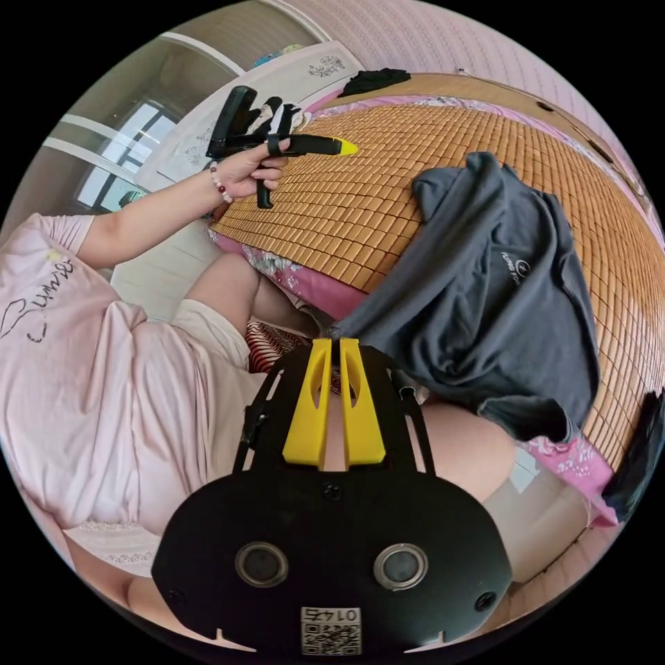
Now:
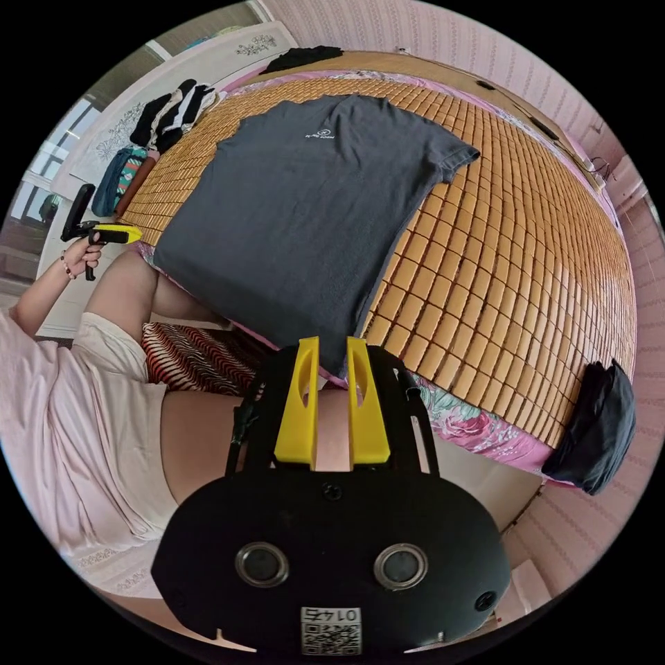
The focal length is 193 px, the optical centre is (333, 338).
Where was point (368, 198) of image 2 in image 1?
[492, 231]
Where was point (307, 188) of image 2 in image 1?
[436, 214]
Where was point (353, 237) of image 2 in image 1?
[486, 266]
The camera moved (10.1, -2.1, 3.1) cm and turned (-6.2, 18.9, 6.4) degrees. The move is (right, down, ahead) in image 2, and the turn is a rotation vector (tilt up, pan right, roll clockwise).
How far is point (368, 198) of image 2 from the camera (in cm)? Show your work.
Match in image 1: (492, 231)
Lens distortion: too large to triangulate
Estimated depth ≈ 23.0 cm
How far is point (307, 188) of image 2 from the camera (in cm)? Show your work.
Match in image 1: (436, 214)
Lens distortion: too large to triangulate
Estimated depth ≈ 25.2 cm
